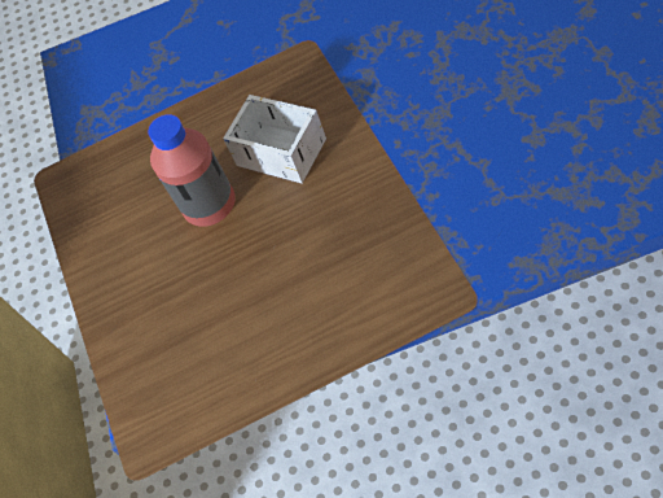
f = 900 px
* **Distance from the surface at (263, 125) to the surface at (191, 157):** 13.8 centimetres
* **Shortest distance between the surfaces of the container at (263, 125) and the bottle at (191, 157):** 2.1 centimetres
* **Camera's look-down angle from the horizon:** 57 degrees
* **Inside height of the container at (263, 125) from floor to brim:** 4.0 centimetres
